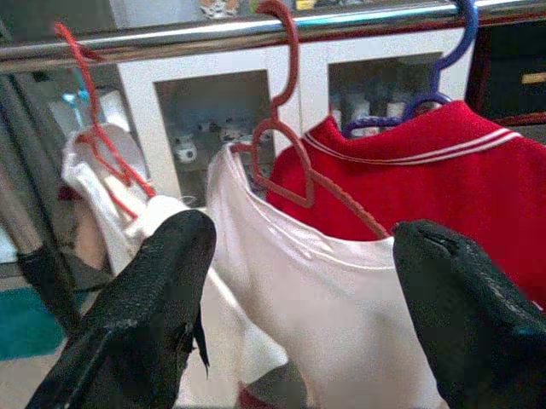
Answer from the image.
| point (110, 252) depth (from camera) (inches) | 13.6 |
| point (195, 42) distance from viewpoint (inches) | 8.6 |
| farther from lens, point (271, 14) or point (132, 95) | point (132, 95) |
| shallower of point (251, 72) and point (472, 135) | point (472, 135) |
